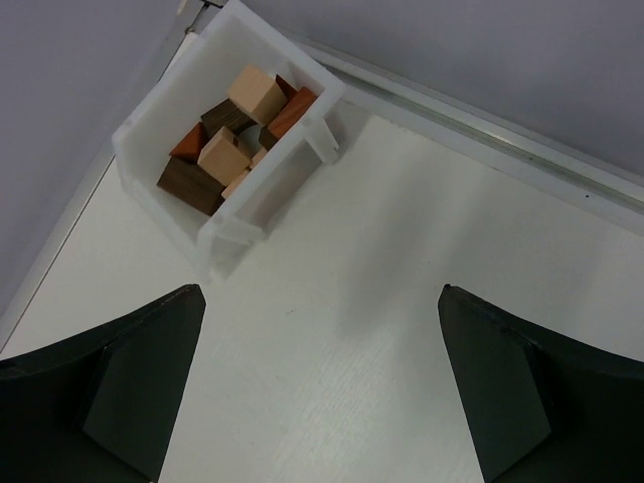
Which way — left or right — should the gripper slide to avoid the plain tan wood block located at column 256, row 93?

right

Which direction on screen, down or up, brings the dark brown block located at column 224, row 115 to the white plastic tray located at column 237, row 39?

up

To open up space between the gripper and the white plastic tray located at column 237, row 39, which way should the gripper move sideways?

right

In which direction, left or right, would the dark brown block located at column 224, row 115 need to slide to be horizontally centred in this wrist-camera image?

right

